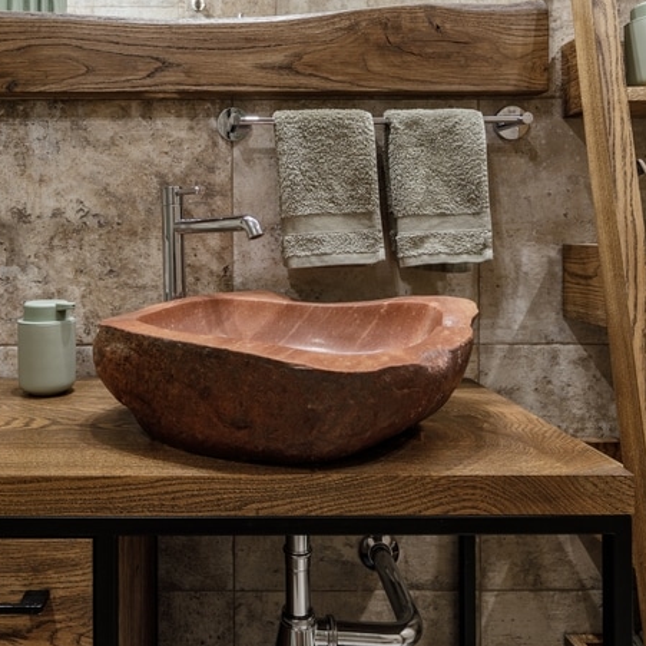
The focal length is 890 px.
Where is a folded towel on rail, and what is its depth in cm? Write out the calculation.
Pixel: (328, 188)
Edge pixels: (320, 111), (335, 264)
Apparent size = √((335 - 320)² + (264 - 111)²) = 154 px
True size ≈ 21.4 cm
Depth = focal length · true size / apparent size = 890 · 21.4 / 154 = 123.7 cm
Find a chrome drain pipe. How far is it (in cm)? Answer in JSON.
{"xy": [333, 630], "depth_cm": 118.8}
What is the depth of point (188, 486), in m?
0.899
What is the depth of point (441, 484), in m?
0.895
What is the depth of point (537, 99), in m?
1.333
